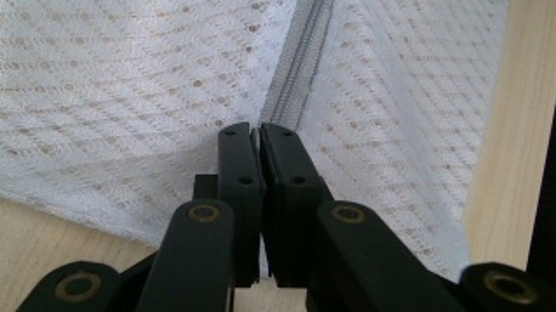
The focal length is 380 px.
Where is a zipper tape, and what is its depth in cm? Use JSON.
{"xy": [304, 61], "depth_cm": 11.8}
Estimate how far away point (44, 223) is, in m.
0.098
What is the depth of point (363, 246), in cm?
6.0
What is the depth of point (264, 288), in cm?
11.2
